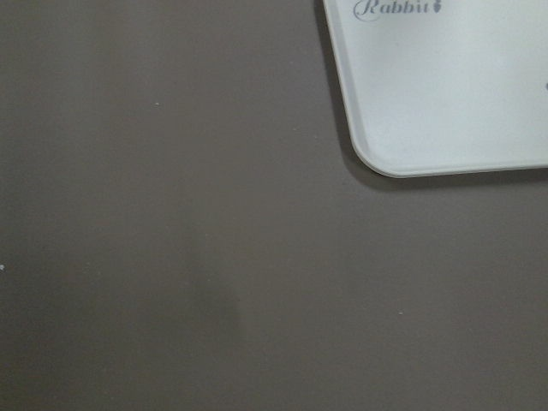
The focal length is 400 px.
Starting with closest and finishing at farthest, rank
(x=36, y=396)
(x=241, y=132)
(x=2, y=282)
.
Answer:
1. (x=36, y=396)
2. (x=2, y=282)
3. (x=241, y=132)

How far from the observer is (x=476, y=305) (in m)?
0.28

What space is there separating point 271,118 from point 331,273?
0.13m

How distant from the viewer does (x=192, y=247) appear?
0.28 meters

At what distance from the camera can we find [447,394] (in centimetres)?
25.5

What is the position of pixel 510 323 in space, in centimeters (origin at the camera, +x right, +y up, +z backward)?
(16.3, -8.0, -27.5)

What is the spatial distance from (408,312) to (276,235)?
0.10 metres

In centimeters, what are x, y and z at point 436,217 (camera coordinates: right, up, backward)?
(12.1, -0.7, -29.9)

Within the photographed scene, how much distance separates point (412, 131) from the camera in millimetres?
323

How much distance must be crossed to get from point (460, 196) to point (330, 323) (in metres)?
0.14

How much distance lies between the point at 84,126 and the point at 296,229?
18.0cm

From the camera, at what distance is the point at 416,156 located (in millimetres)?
315

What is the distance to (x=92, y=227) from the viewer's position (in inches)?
10.91

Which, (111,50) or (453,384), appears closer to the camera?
(453,384)

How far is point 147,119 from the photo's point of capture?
31.1 cm

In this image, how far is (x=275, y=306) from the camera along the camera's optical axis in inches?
10.51

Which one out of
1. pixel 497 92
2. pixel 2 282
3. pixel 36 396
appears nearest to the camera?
pixel 36 396

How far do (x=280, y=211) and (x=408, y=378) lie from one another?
5.48 inches

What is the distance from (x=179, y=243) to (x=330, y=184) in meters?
0.12

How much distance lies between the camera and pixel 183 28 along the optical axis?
345 millimetres

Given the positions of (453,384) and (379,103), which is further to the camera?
(379,103)

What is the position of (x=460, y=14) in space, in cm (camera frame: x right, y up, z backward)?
(17.6, 18.2, -37.5)
